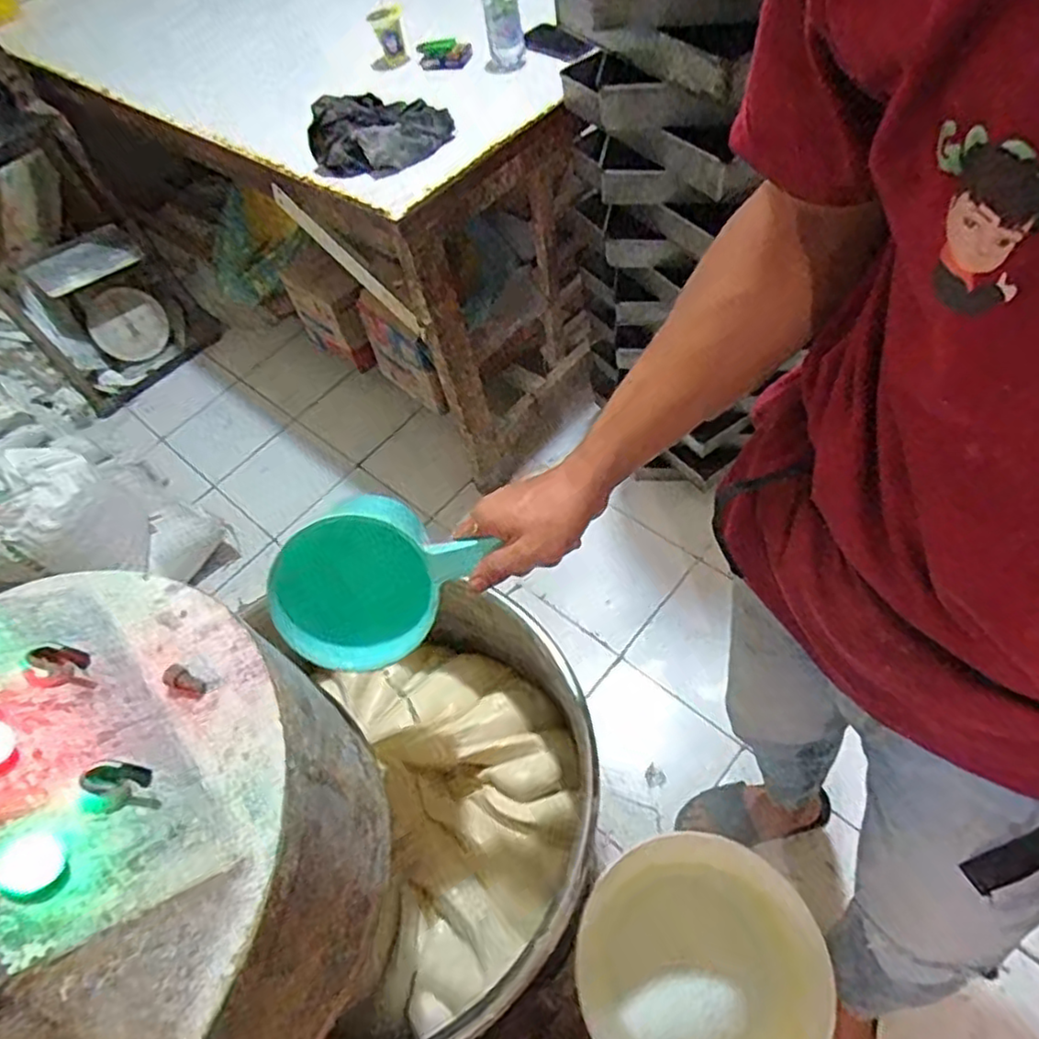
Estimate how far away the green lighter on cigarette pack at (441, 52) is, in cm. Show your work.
Edge pixels: (419, 56), (472, 52)
Real size ≈ 10.0 cm
Size in pixels = sqrt((472 - 419)^2 + (56 - 52)^2) = 53 px
Focal length ≈ 670 px
Depth = focal length * real size / size in pixels = 670 * 10.0 / 53 = 126.4 cm
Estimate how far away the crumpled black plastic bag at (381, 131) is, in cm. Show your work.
Edge pixels: (307, 135), (454, 135)
Real size ≈ 25.1 cm
Size in pixels = 454 - 307 = 147 px
Depth = focal length * real size / size in pixels = 670 * 25.1 / 147 = 114.4 cm
